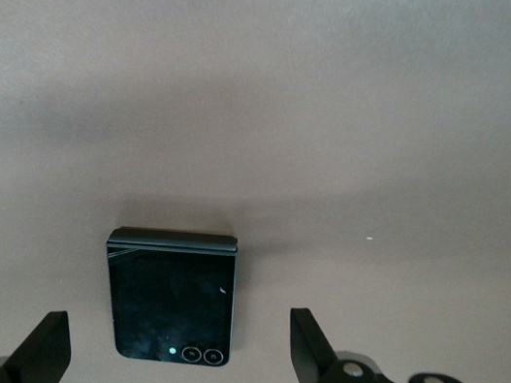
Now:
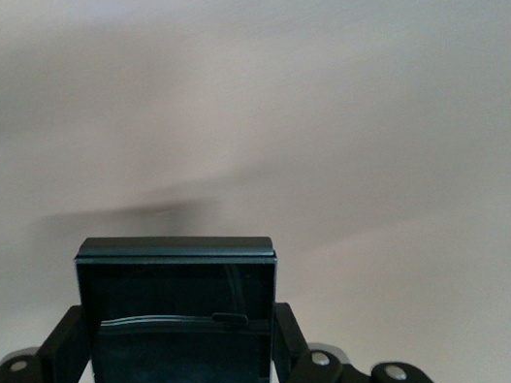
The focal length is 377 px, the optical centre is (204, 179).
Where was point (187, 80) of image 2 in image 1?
[399, 126]
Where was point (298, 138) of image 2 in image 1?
[499, 183]
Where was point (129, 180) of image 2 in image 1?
[333, 209]
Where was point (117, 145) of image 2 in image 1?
[329, 178]
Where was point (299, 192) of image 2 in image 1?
[494, 235]
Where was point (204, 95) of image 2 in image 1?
[412, 139]
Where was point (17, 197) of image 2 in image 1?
[240, 214]
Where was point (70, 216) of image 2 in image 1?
[277, 235]
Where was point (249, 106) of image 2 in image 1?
[453, 151]
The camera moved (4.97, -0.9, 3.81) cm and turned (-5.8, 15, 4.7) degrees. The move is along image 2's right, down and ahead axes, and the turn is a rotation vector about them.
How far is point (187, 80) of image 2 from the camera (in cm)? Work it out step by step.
In image 1: (399, 126)
Lens distortion: small
Corrected for the turn = (399, 126) rotated by (5.8, -15, -4.7) degrees = (283, 82)
Parallax in x = 283 - 187 = 96 px
Pixels from centre = 283 - 204 = 79 px
Depth = (focal length * move right - pixels from centre * move ahead) / parallax = (377 * 4.97 - 79 * 3.81) / 96 = (1873.69 - 300.99) / 96 = 1572.7 / 96 = 16.4 cm
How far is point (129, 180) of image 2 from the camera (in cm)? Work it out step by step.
In image 1: (333, 209)
Lens distortion: small
Corrected for the turn = (333, 209) rotated by (5.8, -15, -4.7) degrees = (230, 164)
Parallax in x = 230 - 129 = 101 px
Pixels from centre = 230 - 204 = 26 px
Depth = (focal length * move right - pixels from centre * move ahead) / parallax = (377 * 4.97 - 26 * 3.81) / 101 = (1873.69 - 99.06) / 101 = 1774.63 / 101 = 17.6 cm
